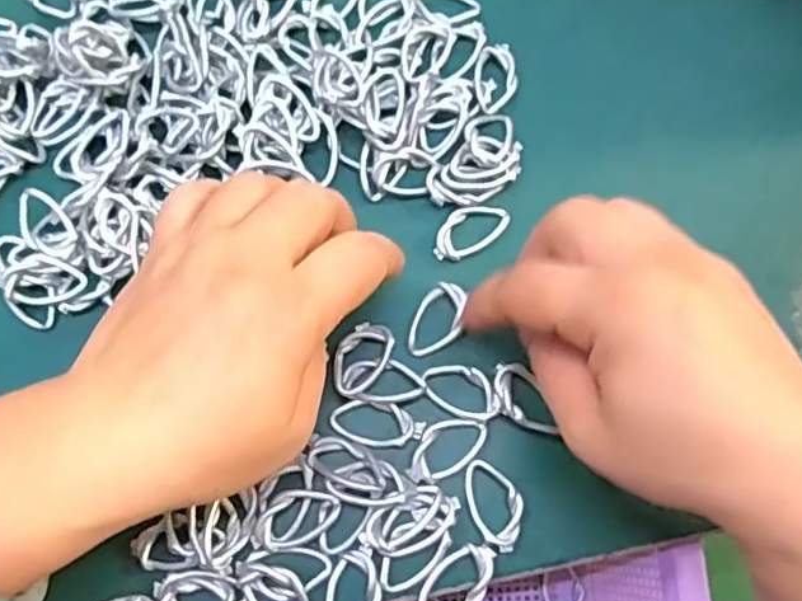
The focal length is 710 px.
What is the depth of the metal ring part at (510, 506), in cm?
26.1
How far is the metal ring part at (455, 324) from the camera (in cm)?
27.8
